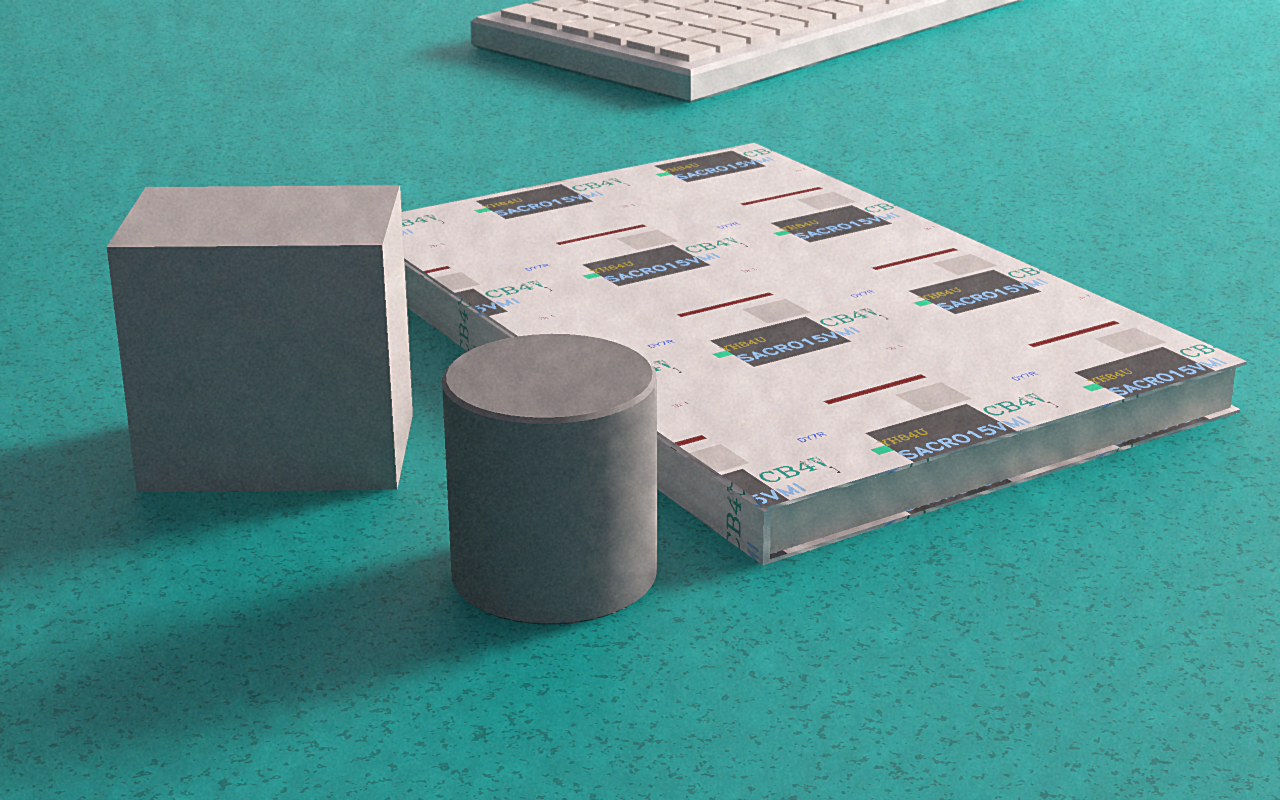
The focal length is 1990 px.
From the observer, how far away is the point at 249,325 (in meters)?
0.473

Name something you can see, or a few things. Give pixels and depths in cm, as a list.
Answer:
- cylinder (551, 477): 41.7 cm
- block (264, 337): 47.4 cm

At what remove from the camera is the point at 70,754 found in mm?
389

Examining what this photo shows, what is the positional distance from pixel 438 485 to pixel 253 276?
0.229ft

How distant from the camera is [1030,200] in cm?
68.8

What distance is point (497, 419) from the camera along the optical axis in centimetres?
41.4

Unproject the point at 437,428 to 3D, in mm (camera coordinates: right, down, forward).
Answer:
(-53, 7, 523)

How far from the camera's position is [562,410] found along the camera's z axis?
41.5cm

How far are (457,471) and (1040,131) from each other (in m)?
0.402

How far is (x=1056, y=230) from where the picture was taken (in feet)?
2.167

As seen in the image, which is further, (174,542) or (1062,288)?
(1062,288)

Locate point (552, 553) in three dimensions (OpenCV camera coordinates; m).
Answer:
(-0.019, 0.033, 0.425)

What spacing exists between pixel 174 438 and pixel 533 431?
0.116 m

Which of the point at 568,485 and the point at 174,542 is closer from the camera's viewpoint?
the point at 568,485

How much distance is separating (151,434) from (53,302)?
140mm

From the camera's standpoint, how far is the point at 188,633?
430 mm

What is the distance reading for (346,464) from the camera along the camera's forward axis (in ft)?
1.603

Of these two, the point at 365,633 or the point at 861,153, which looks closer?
the point at 365,633
